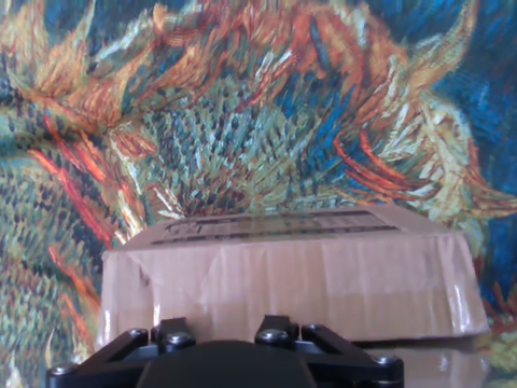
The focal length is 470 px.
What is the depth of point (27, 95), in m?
0.388
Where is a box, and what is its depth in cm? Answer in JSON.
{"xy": [361, 269], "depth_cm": 25.0}
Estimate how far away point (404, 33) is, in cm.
38.5
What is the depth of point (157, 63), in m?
0.383
